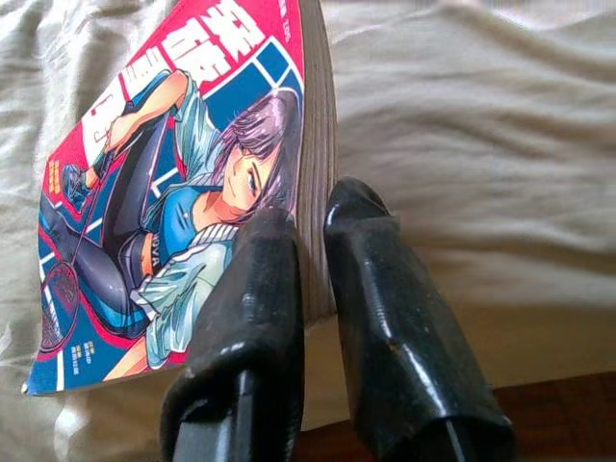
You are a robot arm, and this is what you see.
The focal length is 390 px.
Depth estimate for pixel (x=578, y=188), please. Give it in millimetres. 160 millimetres.
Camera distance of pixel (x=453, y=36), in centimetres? 19.1 centimetres.
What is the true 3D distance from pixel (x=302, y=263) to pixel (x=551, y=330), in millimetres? 140 millimetres.
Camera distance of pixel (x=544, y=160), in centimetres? 16.6 centimetres.
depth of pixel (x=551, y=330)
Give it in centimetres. 16.6 centimetres.
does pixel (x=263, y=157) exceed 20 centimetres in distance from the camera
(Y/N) N.
